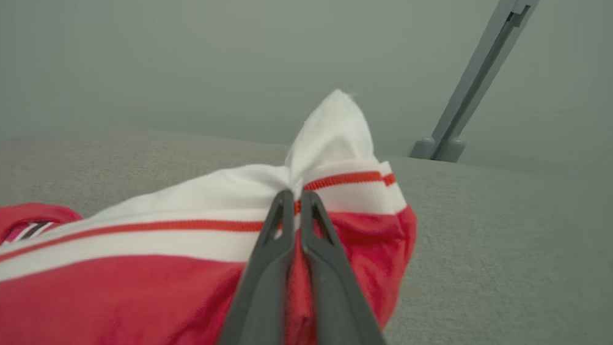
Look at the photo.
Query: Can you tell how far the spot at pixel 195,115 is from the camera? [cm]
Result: The camera is 58 centimeters from the spot at pixel 195,115.
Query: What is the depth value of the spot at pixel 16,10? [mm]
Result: Maybe 445 millimeters.
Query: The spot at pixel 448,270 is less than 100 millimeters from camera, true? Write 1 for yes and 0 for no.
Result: 0
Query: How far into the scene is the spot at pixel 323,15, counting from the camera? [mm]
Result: Close to 477 millimeters.
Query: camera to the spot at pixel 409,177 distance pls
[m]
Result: About 0.32 meters.
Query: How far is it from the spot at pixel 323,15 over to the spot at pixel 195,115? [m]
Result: approx 0.30 meters
